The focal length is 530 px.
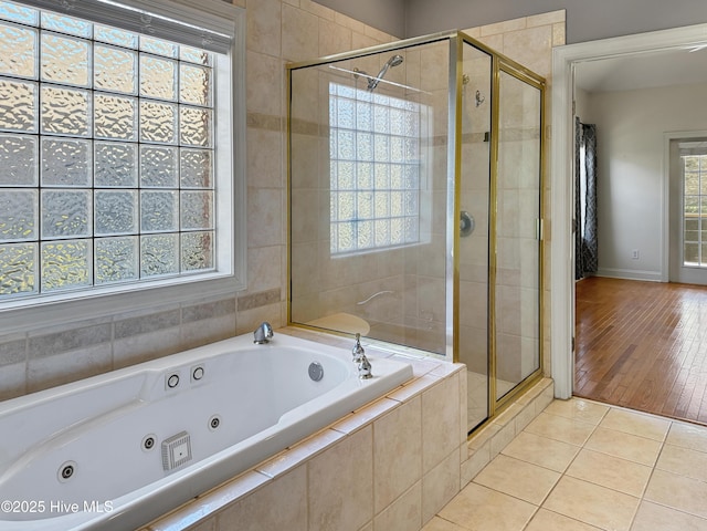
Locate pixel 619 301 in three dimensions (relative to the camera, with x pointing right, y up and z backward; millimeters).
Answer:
(3059, -413, -6137)

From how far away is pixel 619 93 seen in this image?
24.3ft

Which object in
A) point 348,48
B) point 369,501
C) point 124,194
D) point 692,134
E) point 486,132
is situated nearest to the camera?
point 369,501

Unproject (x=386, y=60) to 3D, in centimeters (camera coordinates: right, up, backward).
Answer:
(16, 98, -255)

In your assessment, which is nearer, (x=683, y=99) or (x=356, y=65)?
(x=356, y=65)

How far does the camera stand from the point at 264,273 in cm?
261

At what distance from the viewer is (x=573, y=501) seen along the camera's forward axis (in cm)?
209

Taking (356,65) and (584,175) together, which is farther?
(584,175)

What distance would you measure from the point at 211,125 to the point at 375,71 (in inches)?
33.0

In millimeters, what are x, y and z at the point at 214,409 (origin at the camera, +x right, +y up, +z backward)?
(-547, -568, -2102)

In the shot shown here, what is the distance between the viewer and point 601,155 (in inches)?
300

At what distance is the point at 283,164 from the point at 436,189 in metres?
0.77

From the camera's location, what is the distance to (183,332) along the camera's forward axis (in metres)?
2.25

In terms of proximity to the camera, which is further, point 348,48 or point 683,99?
point 683,99

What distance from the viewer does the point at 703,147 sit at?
696cm

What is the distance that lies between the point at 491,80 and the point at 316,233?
1130 mm

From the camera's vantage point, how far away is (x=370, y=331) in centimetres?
263

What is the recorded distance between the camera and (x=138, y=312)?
2.08 m

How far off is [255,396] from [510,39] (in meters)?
2.46

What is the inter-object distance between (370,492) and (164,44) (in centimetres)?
192

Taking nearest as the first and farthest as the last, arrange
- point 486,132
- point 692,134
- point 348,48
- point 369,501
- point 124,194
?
point 369,501 → point 124,194 → point 486,132 → point 348,48 → point 692,134

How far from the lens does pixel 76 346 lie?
190 centimetres

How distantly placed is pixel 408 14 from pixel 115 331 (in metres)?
2.80
